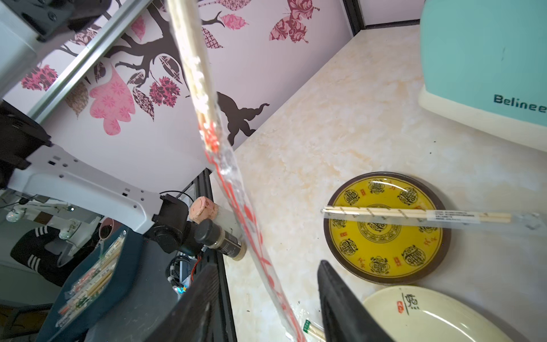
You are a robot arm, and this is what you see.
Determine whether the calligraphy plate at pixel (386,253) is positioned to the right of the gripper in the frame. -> yes
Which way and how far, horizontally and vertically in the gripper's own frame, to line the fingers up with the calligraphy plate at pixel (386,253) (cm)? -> 15.5 cm to the right, 12.0 cm down
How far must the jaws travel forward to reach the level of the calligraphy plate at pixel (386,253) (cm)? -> 11.3 cm
